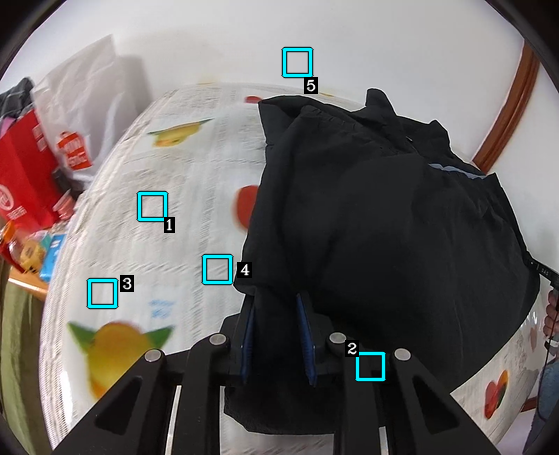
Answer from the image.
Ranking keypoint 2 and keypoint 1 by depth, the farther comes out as keypoint 1.
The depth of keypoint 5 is 31.0 centimeters.
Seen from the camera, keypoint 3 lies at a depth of 11.3 centimeters.
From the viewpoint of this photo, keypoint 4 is 14.3 centimeters away.
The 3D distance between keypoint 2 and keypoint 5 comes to 46.7 centimeters.
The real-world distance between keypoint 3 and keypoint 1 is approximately 8.4 centimeters.
